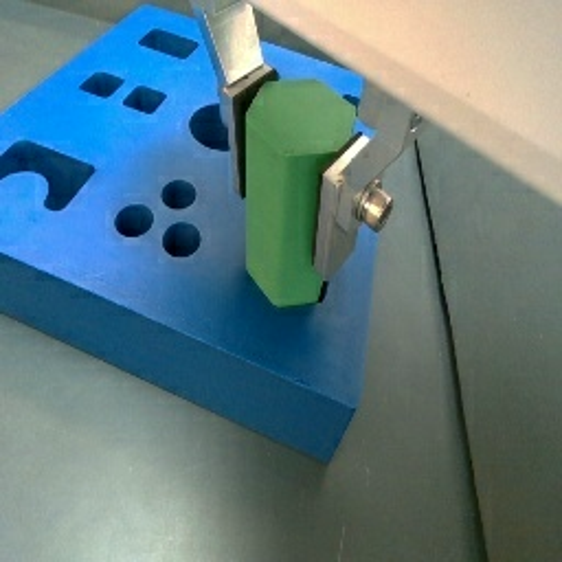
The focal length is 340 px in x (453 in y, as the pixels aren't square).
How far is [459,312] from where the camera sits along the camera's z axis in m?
0.220

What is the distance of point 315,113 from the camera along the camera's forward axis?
5.02 inches

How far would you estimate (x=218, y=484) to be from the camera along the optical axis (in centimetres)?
16.4

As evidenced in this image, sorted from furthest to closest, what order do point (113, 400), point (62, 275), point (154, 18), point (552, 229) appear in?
point (154, 18)
point (552, 229)
point (113, 400)
point (62, 275)

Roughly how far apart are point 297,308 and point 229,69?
80 mm

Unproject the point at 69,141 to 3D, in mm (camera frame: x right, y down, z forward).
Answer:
(-120, -61, 199)

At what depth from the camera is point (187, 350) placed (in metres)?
0.153

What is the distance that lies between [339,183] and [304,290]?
0.160 feet

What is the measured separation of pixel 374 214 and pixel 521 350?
132 mm

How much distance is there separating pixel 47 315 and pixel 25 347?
0.024 meters

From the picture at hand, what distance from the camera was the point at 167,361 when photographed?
164 millimetres

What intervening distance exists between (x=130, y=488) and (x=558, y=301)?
8.95 inches

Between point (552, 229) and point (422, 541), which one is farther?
point (552, 229)

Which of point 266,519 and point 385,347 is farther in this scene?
point 385,347

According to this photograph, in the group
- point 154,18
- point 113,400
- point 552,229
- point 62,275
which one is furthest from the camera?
point 154,18

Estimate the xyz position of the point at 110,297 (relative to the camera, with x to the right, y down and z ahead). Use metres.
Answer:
(-0.072, 0.005, 0.150)

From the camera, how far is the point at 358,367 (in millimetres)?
147

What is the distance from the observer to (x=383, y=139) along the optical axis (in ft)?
0.323

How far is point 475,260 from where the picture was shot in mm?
228

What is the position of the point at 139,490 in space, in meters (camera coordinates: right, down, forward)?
(-0.063, 0.073, 0.158)

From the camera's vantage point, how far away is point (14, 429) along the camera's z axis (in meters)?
0.165
